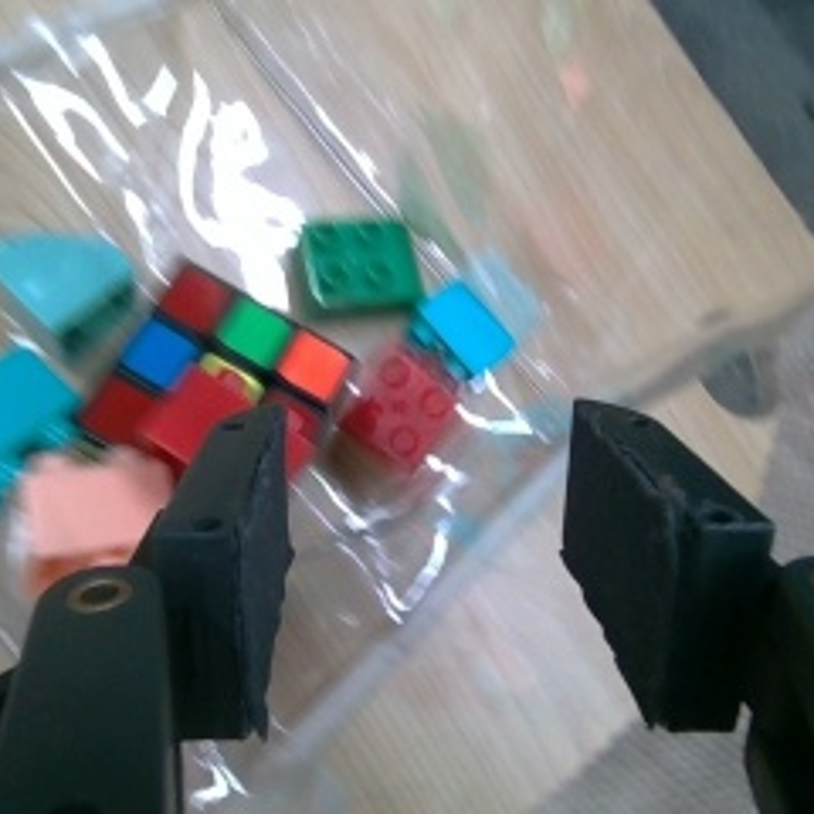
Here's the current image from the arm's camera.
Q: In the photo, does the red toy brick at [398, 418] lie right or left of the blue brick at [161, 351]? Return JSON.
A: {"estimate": "right"}
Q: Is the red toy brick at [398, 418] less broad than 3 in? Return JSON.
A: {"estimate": true}
